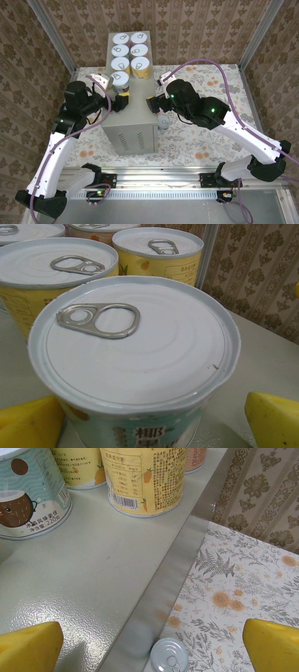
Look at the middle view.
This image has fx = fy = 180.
the yellow-orange cans near [56, 275] lateral side vs the fingertips: left
the teal coconut can near [135, 345] distance from fingertips (inches): 2
Up or down in image to aim the fingers at the yellow-orange cans near [56, 275]: up
depth of the yellow-orange cans near [56, 275] (inches): 4
